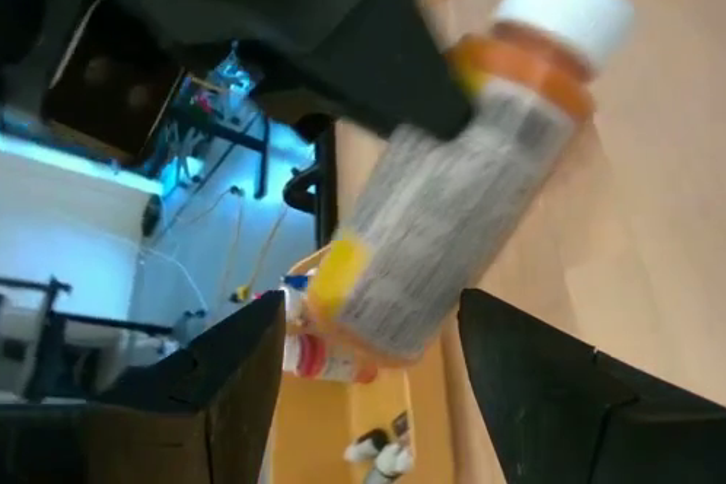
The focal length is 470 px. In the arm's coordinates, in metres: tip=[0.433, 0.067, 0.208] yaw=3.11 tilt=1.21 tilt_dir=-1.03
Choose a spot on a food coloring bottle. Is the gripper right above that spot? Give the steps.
Food coloring bottle: pixel (433, 209)
Going straight down, the gripper lands at: (378, 309)
Offset right in the image ≈ 0.022 m
Offset up in the image ≈ 0.015 m
Image right, in the arm's axes = (cos(yaw), sin(yaw)) = (cos(3.11), sin(3.11)) = (-1.000, 0.032)
Image up, in the arm's axes = (-sin(yaw), cos(yaw)) = (-0.032, -1.000)
Move = offset right × image right + offset up × image up = 0.022 × (-1.000, 0.032) + 0.015 × (-0.032, -1.000) = (-0.022, -0.014) m
New position = tip + move = (0.433, 0.067) + (-0.022, -0.014) = (0.411, 0.053) m
Distance to move = √((-0.022)² + (-0.014)²) = 0.026 m
Lined up (within 0.02 m)? 0.026 ≥ 0.02, so no
